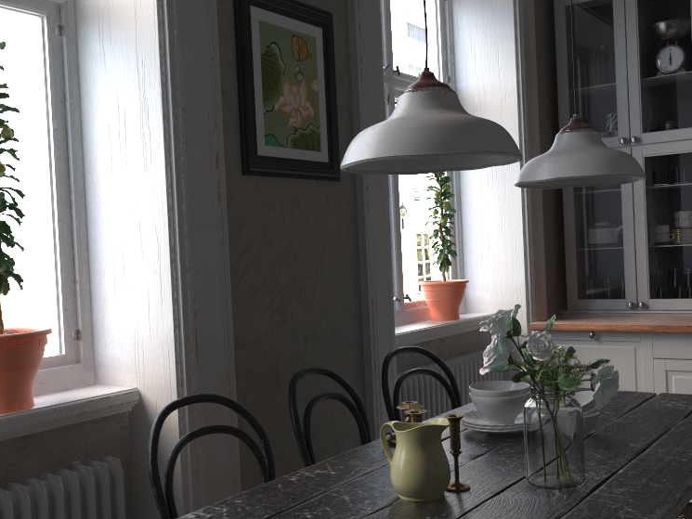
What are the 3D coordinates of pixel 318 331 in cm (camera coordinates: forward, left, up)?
(291, 10, -26)

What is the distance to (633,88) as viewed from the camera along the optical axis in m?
4.47

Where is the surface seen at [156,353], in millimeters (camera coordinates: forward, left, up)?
(2406, 553, -274)

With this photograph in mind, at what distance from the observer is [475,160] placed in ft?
6.09

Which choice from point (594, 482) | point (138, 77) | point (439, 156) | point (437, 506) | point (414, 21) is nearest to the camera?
point (439, 156)

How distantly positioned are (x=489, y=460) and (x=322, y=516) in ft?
1.86

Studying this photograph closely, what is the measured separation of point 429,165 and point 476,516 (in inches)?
30.7

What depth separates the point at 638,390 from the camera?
4.07 m

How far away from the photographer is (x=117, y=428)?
2456 mm

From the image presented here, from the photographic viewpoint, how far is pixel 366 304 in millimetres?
3127

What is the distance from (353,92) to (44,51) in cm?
112

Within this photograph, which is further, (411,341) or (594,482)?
(411,341)

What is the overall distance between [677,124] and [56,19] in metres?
3.21

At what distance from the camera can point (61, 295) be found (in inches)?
99.6

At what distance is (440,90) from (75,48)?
1.40 metres

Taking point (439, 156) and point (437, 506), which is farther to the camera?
point (437, 506)

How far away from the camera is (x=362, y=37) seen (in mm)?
3153

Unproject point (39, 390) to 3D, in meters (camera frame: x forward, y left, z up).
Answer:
(2.42, 0.90, -0.38)

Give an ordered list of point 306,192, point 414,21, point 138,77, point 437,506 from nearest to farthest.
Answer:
1. point 437,506
2. point 138,77
3. point 306,192
4. point 414,21

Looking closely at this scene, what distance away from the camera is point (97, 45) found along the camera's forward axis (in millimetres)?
2508

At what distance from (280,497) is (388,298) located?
57.2 inches

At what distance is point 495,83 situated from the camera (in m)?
4.46

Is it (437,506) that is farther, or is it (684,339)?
(684,339)
